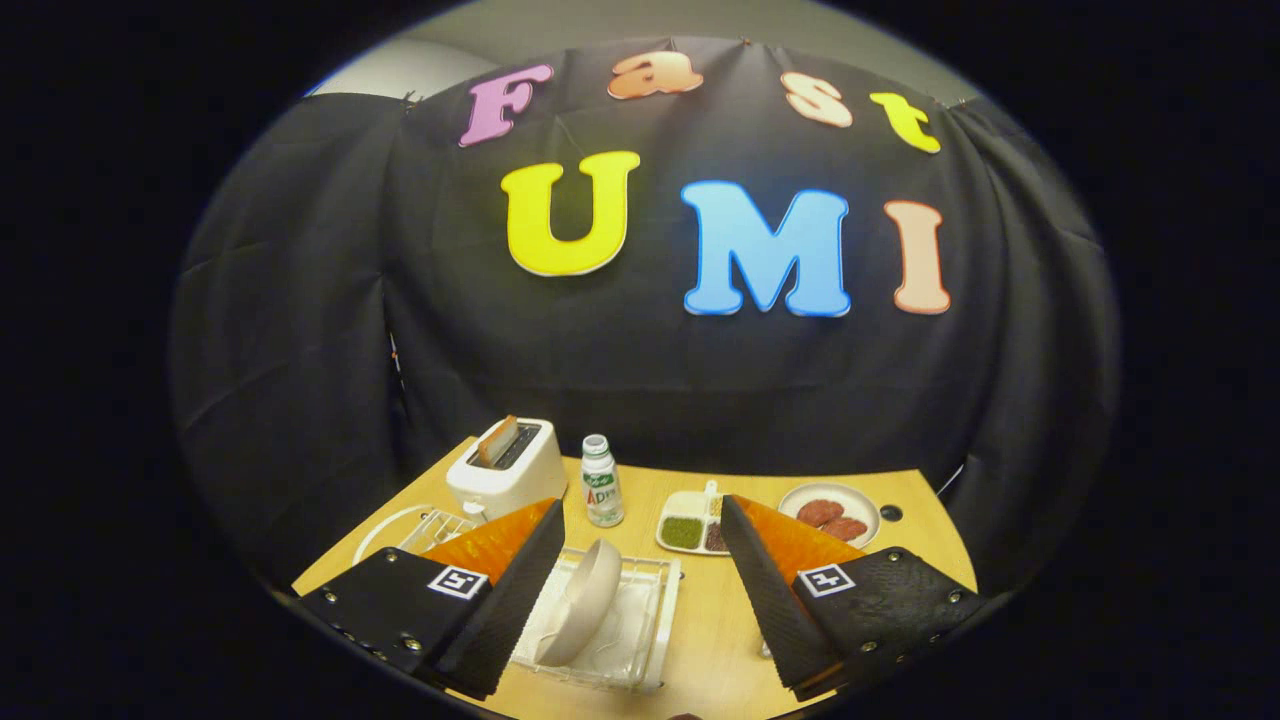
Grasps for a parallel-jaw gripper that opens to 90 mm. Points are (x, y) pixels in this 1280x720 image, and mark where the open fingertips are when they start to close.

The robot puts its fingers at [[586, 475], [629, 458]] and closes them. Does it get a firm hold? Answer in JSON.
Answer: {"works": false, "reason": "misses"}

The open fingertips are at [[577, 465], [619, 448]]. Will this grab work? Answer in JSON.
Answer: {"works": true}

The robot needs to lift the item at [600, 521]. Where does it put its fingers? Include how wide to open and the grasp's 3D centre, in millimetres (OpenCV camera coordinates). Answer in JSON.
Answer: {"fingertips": [[574, 450], [618, 464]], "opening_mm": 81, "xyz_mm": [-78, 143, 469]}

